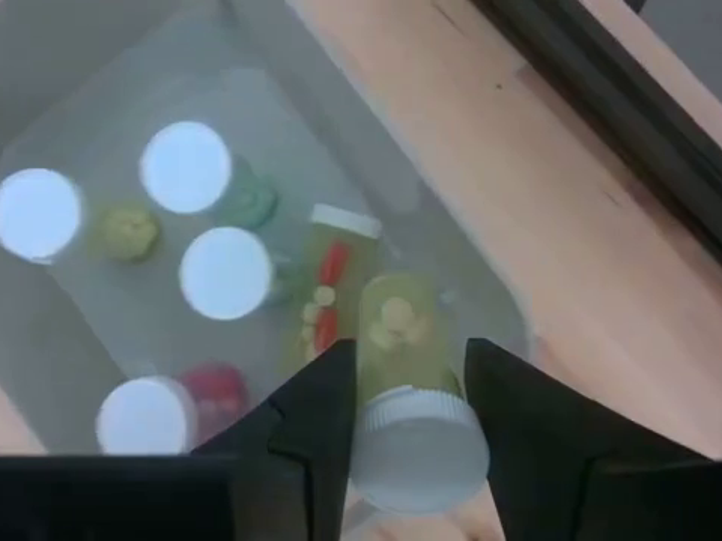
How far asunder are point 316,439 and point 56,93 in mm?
207

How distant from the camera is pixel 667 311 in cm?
19.8

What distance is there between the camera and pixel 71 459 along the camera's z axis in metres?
0.035

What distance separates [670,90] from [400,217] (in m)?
0.114

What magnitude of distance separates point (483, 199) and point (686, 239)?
86 millimetres

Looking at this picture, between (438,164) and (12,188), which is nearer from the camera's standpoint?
(12,188)

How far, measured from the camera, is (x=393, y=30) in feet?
0.666

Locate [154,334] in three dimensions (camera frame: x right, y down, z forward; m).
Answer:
(-0.087, 0.027, 0.205)

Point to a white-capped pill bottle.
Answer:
(412, 414)

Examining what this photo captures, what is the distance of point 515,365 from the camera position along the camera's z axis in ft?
0.289

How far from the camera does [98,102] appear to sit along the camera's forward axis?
8.17 inches

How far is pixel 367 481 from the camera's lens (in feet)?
0.272

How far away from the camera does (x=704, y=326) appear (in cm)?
19.7

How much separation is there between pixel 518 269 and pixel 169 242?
145 millimetres

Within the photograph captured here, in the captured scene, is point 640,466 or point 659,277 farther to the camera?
point 659,277

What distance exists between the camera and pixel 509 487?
0.265 ft

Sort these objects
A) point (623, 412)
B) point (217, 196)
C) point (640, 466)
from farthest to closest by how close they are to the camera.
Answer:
point (623, 412) → point (217, 196) → point (640, 466)

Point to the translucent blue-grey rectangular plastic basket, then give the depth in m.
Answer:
(18, 122), 0.201 m

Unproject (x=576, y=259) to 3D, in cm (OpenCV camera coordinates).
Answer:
(8.9, -0.5, 19.9)
